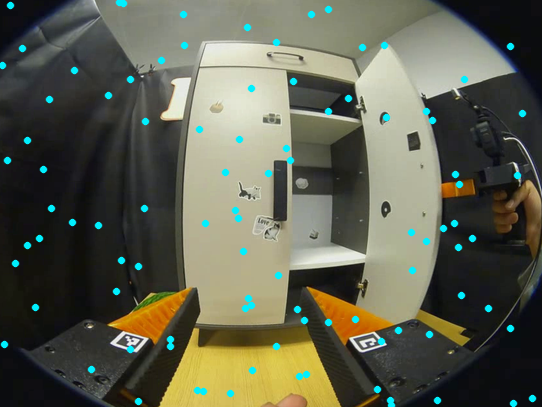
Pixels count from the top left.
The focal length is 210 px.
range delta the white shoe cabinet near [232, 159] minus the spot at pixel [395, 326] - 359 millimeters
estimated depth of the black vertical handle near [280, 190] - 419 millimeters
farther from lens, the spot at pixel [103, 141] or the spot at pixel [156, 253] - the spot at pixel [156, 253]
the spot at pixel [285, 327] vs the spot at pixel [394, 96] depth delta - 103 millimeters
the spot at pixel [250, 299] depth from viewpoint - 440 millimeters
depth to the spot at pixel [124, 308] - 638 millimeters
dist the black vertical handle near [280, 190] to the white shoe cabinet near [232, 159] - 128 millimeters
